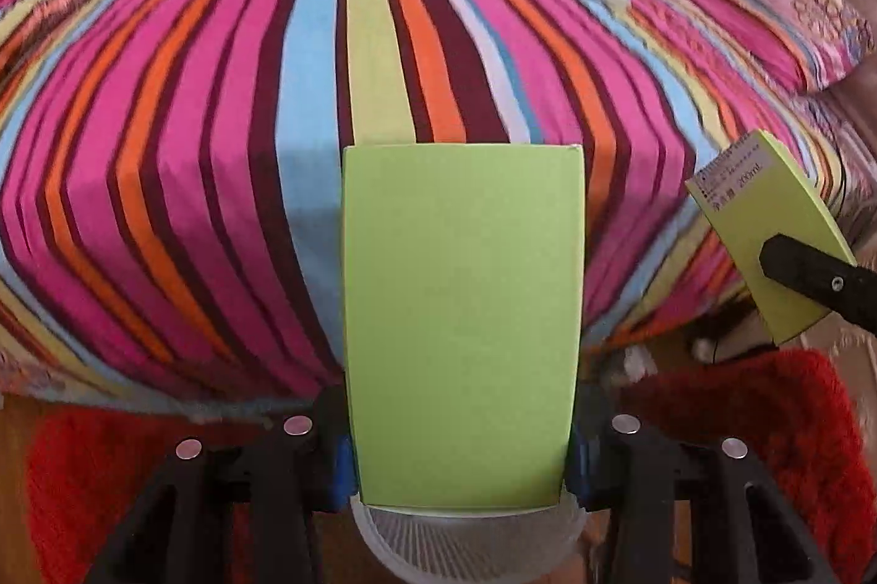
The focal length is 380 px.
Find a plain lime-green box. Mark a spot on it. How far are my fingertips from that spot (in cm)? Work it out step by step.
Where the fingertips would meet: at (459, 362), depth ≈ 13.1 cm
Plain lime-green box: at (461, 319), depth ≈ 6.8 cm
Forward = object depth - fingertip depth = 6.8 - 13.1 = -6.3 cm
Right of the fingertips ≈ 0.0 cm
Down from the fingertips ≈ -2.5 cm
Total distance = sqrt(forward^2 + right^2 + down^2) = sqrt((-6.3)^2 + 0.0^2 + (-2.5)^2) = 6.8 cm
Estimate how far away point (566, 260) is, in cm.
6.8
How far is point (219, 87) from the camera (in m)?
0.161
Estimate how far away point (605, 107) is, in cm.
21.7
